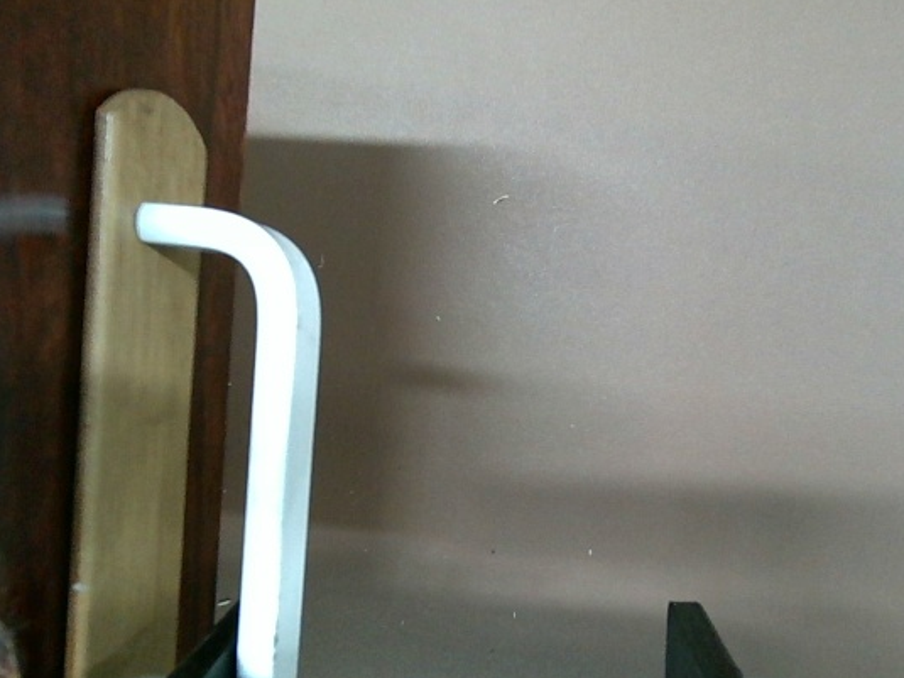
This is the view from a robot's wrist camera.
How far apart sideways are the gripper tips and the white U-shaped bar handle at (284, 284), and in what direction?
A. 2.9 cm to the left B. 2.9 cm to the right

A

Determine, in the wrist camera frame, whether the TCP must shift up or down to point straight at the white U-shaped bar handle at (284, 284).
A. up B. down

A

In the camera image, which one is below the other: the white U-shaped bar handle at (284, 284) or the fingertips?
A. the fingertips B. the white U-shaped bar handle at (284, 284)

A

